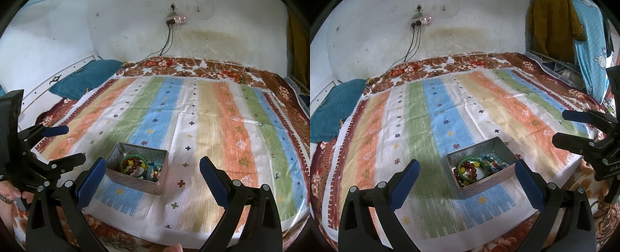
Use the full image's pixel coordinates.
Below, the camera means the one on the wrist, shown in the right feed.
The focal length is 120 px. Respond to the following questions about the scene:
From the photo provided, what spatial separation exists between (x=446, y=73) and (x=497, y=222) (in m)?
0.869

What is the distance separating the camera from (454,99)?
53.2 cm

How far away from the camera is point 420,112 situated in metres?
0.477

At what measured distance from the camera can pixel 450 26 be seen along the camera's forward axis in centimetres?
73.9

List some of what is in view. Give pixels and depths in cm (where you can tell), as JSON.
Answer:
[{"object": "floral blanket", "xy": [457, 63], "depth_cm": 87.9}, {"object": "small metal tin", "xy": [485, 186], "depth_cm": 23.3}, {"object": "dark red bead bracelet", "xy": [471, 167]}, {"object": "teal pillow", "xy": [331, 109]}, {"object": "striped cloth", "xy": [430, 120], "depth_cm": 43.9}, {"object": "green bangle", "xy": [465, 176]}]

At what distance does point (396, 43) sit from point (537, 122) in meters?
1.132

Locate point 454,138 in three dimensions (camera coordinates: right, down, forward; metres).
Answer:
(-0.039, 0.032, 0.378)

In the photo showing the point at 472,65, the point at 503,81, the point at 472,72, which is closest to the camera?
the point at 503,81

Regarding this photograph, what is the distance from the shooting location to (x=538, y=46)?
3.008ft

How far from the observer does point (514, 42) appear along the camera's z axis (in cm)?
101.0

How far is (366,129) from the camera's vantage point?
1.294 ft

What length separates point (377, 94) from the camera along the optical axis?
0.621m

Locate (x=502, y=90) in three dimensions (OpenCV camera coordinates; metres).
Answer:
(0.198, -0.205, 0.615)

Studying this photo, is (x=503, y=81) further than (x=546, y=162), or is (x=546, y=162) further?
(x=503, y=81)

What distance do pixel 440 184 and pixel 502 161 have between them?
6.75 inches

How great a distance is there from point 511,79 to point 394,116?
0.764 m

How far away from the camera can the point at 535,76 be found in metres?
0.876

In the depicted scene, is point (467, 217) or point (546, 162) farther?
point (546, 162)
